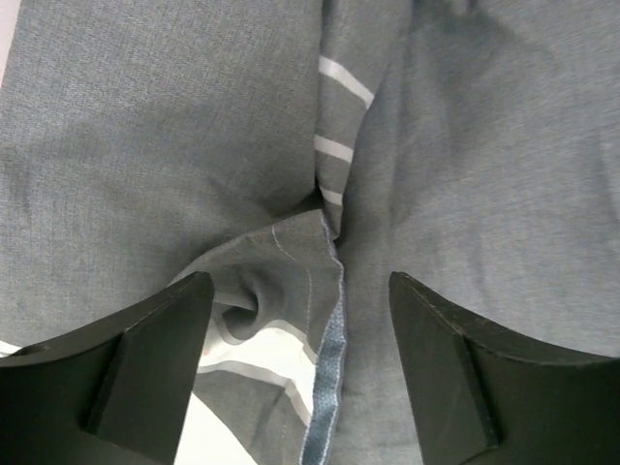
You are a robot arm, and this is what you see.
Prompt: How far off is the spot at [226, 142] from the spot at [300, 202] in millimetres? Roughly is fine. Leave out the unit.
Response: 48

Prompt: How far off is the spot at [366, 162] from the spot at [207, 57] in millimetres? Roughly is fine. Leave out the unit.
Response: 96

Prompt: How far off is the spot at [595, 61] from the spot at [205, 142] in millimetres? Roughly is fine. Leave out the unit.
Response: 171

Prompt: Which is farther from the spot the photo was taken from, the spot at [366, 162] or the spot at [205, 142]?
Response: spot at [366, 162]

